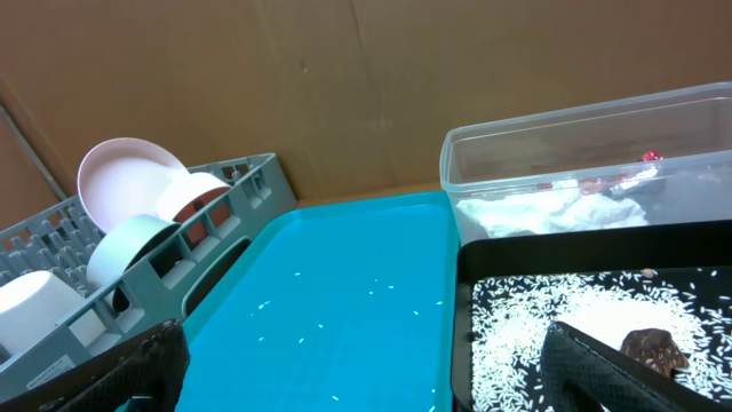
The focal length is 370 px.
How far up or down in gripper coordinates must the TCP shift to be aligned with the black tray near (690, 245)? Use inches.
Move 3.6 in down.

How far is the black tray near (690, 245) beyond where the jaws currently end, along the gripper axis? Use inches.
Around 7.9 in to go.

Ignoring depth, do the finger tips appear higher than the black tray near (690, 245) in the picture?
No.

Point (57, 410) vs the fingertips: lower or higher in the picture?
Point (57, 410) is lower in the picture.

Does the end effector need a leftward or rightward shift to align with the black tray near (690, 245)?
My answer: right.

